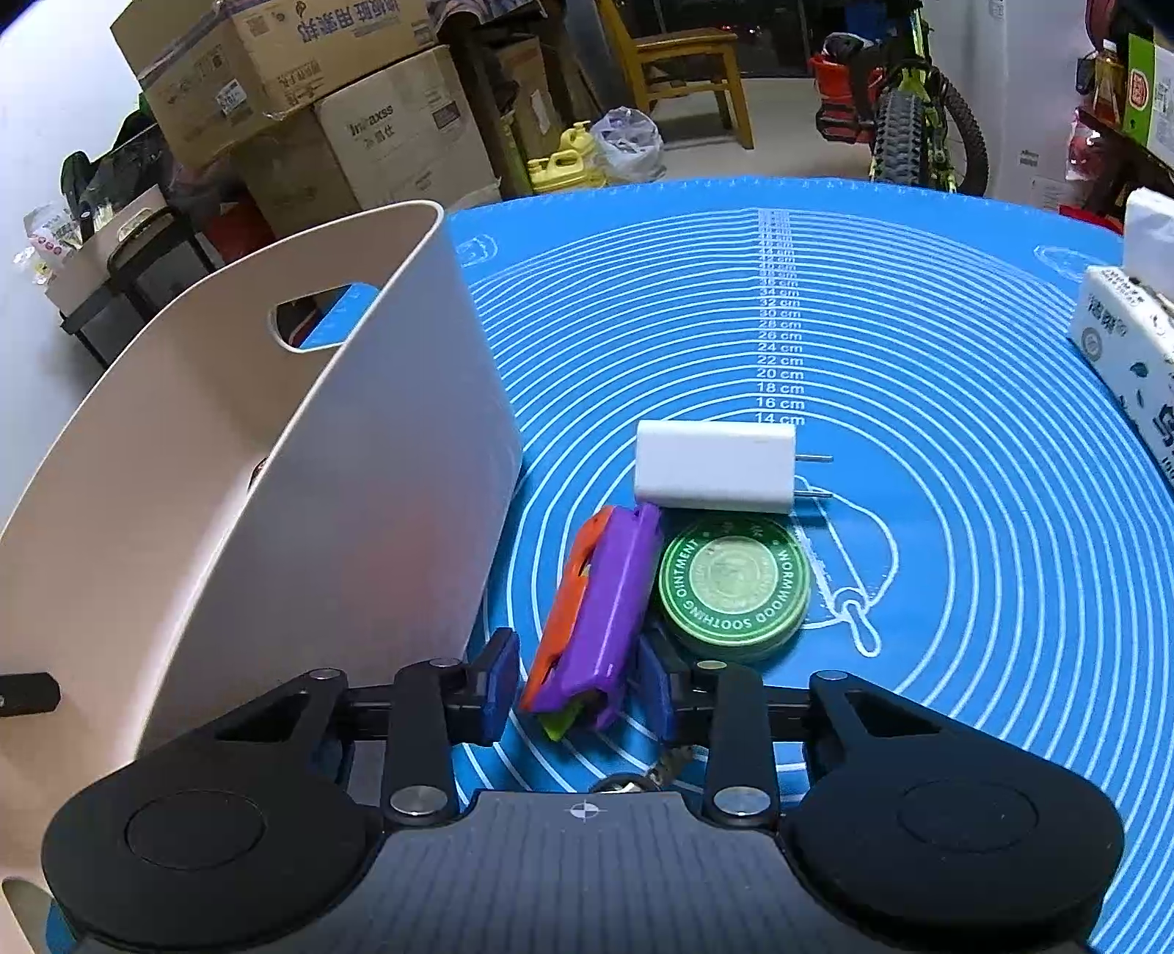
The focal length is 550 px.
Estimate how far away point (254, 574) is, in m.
0.089
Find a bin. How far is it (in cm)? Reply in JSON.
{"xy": [330, 478], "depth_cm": 10.9}
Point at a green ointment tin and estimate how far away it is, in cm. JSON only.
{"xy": [734, 583], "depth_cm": 16.3}
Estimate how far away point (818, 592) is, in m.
0.172
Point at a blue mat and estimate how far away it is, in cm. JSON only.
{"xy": [954, 439], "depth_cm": 18.9}
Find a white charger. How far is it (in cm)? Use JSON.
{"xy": [715, 466], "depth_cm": 16.1}
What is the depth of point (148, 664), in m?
0.210
